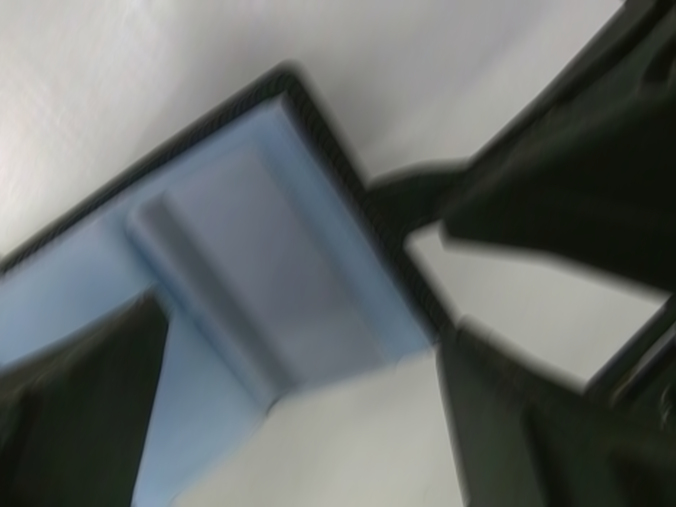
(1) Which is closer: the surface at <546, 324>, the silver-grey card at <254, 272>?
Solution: the silver-grey card at <254, 272>
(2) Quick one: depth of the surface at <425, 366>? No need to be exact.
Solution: 244 mm
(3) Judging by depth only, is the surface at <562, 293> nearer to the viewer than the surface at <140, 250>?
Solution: no
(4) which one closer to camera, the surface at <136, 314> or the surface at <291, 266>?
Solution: the surface at <136, 314>
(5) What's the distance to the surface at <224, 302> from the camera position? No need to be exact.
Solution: 189 mm
